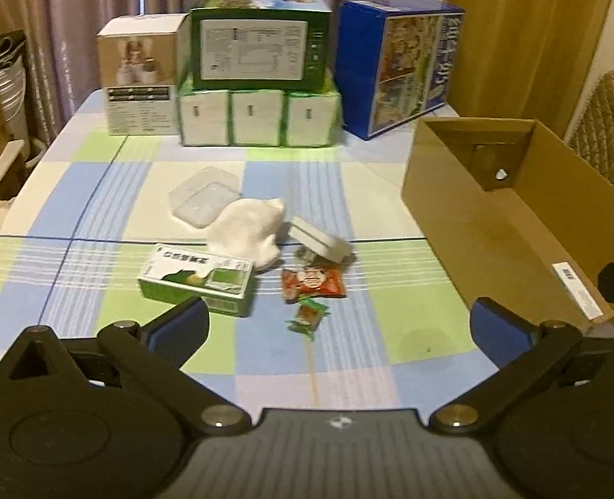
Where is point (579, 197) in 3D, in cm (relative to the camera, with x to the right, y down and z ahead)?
(37.3, -6.3, 46.0)

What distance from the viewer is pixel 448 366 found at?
37.3 cm

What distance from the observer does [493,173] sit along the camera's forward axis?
568 mm

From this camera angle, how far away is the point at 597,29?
0.738 metres

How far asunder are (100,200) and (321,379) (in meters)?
0.384

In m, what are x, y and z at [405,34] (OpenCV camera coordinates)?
(0.157, -0.346, 0.572)

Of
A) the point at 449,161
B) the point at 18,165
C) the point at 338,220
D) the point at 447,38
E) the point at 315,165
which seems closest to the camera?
the point at 449,161

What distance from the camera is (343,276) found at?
45.7cm

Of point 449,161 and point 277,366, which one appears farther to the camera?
point 449,161

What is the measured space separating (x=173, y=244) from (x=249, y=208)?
0.353 feet

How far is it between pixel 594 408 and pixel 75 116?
83.9cm

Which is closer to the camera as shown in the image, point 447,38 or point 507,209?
point 507,209

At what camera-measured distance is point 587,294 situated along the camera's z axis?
0.388 meters

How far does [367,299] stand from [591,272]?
32.4 cm

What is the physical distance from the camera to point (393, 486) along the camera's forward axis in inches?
1.91

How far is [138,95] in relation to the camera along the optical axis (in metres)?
0.577

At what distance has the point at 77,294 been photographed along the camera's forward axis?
39.9 cm

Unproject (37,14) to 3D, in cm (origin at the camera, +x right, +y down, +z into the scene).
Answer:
(-109.4, -86.7, 111.3)

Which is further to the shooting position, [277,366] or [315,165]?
[315,165]

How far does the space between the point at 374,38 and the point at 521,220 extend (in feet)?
1.176

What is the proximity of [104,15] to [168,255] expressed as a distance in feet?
4.576

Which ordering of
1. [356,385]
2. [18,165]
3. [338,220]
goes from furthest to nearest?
[18,165], [338,220], [356,385]

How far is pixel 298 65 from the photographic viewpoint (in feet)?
1.793
